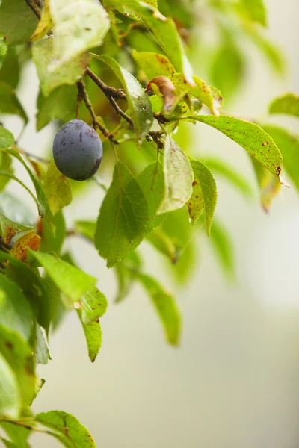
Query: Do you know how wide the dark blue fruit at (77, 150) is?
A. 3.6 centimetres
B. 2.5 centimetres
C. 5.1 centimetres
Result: B.
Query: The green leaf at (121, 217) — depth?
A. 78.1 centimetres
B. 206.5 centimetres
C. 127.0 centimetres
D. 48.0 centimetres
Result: D.
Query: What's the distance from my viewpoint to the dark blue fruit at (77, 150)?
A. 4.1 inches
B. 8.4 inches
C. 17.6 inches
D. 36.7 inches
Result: C.
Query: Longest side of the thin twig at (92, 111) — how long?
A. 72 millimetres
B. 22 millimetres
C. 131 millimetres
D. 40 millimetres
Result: D.
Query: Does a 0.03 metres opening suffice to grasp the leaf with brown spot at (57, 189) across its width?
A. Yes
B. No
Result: A.
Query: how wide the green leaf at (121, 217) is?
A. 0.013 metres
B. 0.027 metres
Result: B.
